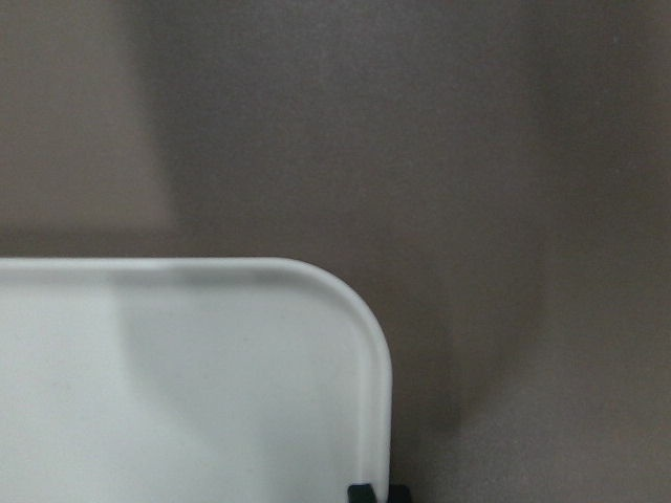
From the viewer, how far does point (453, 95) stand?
0.462 feet

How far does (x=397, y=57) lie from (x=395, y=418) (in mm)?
110

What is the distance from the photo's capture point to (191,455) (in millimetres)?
147

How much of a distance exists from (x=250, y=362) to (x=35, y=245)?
0.253 feet

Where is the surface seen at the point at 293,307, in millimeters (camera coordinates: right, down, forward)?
(-13, 18, 147)

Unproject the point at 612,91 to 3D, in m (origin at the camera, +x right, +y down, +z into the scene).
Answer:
(0.079, -0.046, 0.139)

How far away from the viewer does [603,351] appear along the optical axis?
15.1 cm

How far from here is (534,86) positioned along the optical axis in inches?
5.50

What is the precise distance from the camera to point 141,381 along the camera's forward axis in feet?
0.482

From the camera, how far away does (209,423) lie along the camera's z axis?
14.7cm

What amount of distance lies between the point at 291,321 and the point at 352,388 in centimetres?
2.8

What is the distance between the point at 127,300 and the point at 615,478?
165 millimetres

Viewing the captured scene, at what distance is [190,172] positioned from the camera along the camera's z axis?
0.482ft

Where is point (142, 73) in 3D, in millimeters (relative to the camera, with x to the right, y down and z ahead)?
(-58, -52, 143)

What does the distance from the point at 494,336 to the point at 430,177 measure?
54 mm

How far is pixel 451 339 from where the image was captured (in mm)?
151

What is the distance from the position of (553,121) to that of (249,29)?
92mm

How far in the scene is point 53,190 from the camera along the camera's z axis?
0.149m
